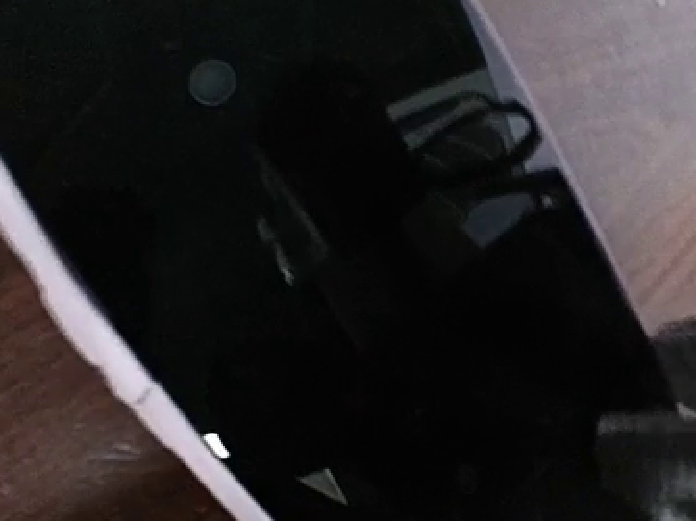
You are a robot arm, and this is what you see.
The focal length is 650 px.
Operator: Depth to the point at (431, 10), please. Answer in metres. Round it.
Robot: About 0.10 m.
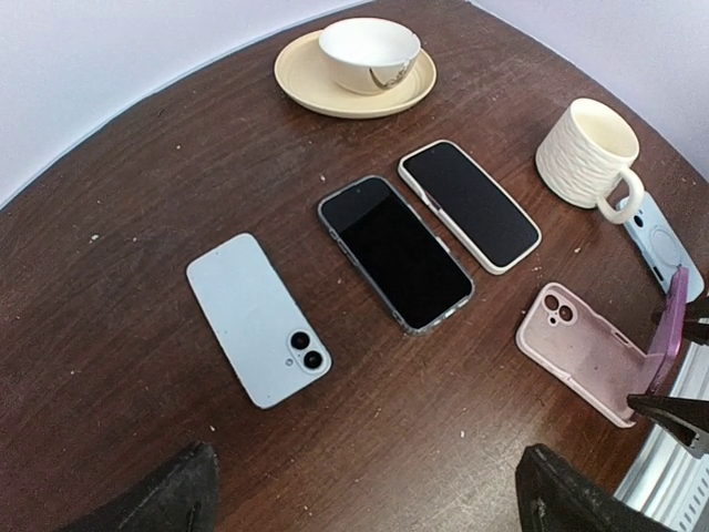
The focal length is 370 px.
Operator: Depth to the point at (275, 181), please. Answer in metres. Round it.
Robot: About 0.36 m.
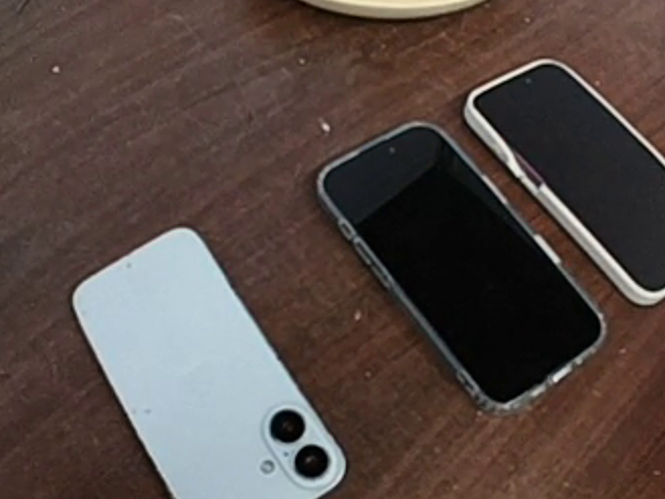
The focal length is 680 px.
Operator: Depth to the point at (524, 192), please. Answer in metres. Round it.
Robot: About 0.35 m.
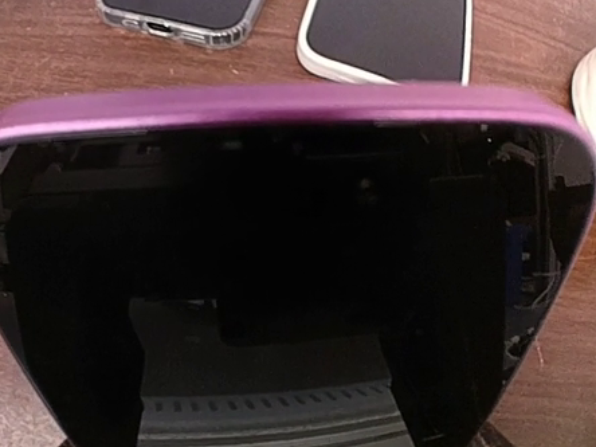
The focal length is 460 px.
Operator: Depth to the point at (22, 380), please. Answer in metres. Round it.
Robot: About 0.13 m.
